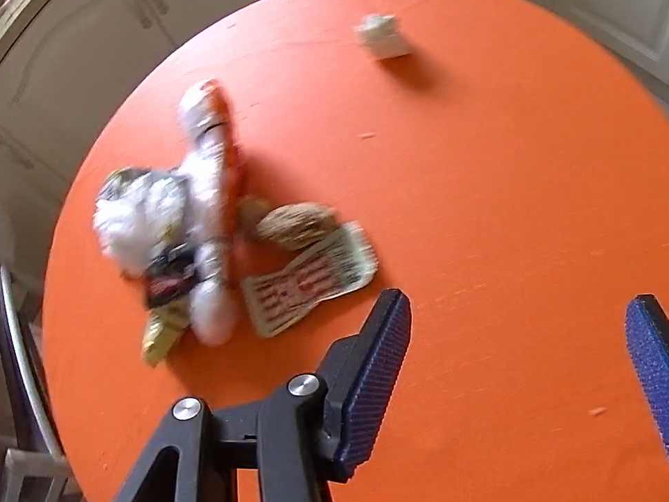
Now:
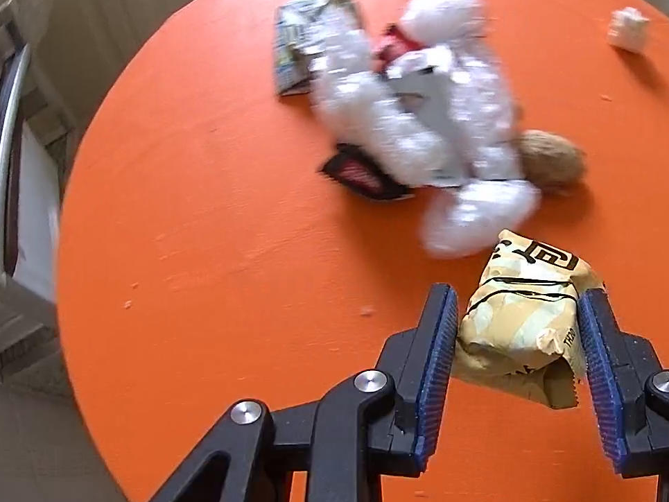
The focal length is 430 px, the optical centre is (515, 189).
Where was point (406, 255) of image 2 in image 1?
hidden
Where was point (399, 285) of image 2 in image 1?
hidden
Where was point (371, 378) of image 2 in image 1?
on the gripper
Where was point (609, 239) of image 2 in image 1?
hidden
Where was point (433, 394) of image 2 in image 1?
on the gripper
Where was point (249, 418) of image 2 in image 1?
on the gripper
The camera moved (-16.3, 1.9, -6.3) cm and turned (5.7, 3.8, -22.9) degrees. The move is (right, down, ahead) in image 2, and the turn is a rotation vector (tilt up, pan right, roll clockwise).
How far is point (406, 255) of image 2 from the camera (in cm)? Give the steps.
Match in image 1: hidden, so can't triangulate
Depth by eye ≈ 22.2 cm
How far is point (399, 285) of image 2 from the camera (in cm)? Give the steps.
Match in image 1: hidden, so can't triangulate
Depth by eye ≈ 21.3 cm
